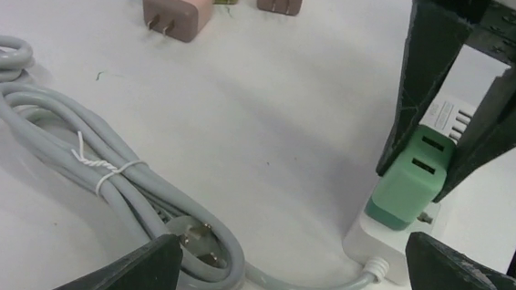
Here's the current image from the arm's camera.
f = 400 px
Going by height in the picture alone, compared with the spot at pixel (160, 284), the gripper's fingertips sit higher.
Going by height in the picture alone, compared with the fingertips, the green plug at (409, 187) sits higher.
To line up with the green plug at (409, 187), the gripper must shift right.
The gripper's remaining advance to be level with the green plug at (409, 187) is 44 mm.
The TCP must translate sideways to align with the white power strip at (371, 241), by 43 mm right.
